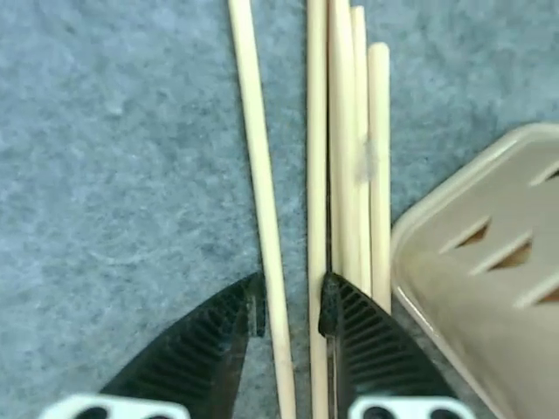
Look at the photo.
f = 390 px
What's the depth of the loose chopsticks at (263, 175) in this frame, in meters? 0.117 meters
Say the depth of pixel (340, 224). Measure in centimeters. 12.1 centimeters
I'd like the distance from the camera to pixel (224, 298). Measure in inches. 4.3 inches
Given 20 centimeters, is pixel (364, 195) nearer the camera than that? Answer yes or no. Yes
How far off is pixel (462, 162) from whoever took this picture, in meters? 0.122 meters
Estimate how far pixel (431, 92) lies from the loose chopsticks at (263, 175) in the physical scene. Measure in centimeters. 5.5 centimeters
